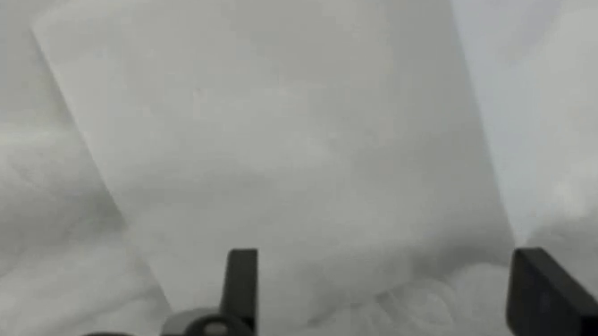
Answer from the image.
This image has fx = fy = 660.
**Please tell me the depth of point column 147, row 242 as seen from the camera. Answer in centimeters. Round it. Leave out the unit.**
21

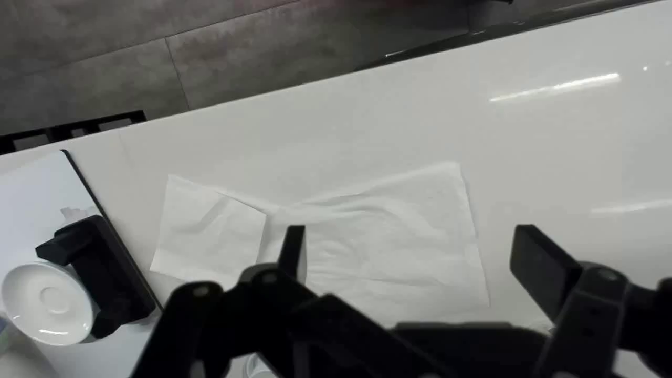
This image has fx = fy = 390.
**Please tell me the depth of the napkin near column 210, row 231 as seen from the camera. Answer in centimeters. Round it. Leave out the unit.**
44

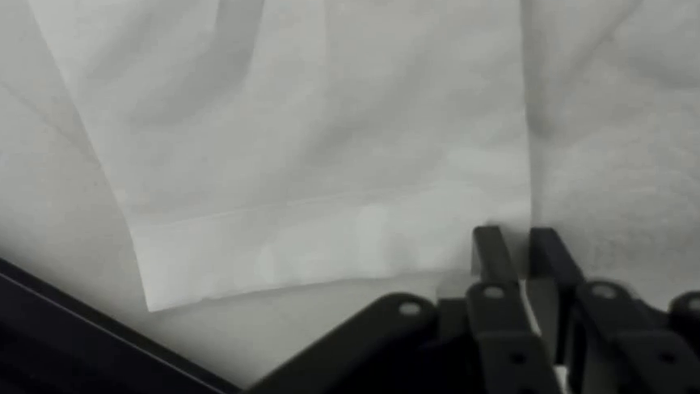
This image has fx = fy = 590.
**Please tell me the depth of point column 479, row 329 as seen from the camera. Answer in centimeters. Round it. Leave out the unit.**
11

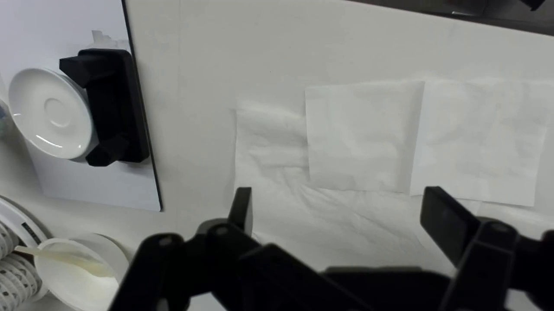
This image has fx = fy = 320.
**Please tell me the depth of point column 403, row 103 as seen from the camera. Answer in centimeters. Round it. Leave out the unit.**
32

